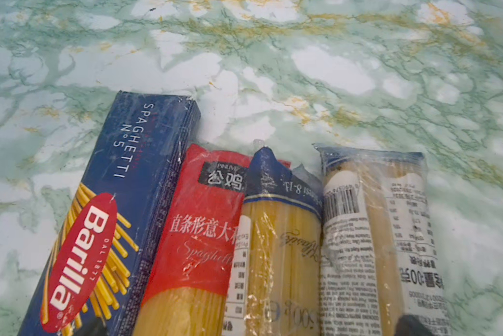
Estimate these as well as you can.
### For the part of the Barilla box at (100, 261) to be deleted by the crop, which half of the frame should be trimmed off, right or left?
Left.

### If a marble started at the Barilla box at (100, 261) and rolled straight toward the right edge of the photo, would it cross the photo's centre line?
Yes.

